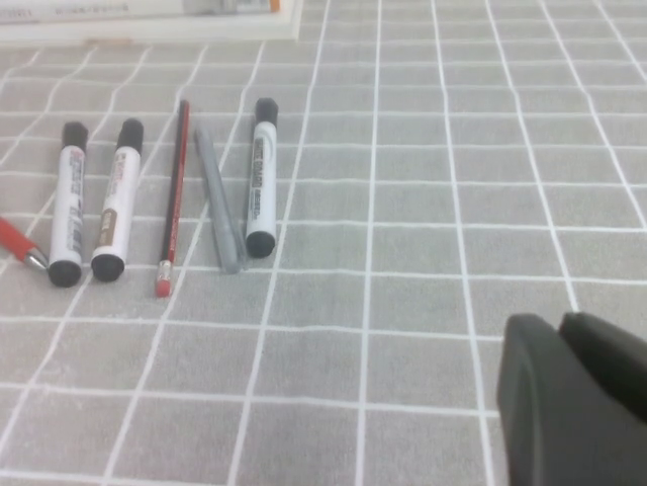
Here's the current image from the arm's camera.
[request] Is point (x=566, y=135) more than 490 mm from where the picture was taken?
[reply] nope
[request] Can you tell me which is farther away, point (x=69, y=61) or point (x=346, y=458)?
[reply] point (x=69, y=61)
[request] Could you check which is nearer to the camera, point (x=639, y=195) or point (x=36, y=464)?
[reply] point (x=36, y=464)
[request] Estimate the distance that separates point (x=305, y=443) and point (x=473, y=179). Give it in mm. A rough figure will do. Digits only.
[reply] 196
